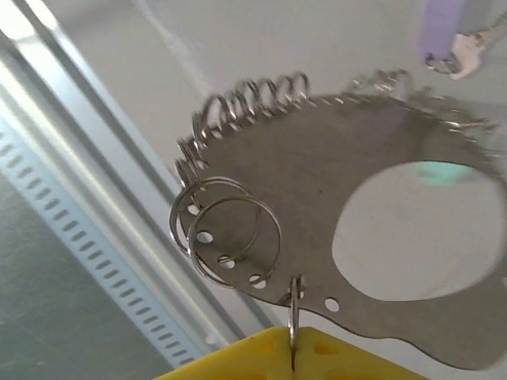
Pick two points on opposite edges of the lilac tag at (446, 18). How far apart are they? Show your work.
True size ≈ 2.1 cm
Edges: (425, 13), (460, 22)
Size in the image = √((460 − 425)² + (22 − 13)²) = 36 px
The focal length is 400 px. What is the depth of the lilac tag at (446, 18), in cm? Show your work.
Distance from the camera = focal length × true size / size in the image = 400 × 2.1 / 36 = 23.3 cm
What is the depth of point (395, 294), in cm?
31.5
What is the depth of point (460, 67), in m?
0.24
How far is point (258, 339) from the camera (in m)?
0.08
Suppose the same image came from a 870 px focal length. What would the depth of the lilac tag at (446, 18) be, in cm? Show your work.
Distance from the camera = focal length × true size / size in the image = 870 × 2.1 / 36 = 50.8 cm
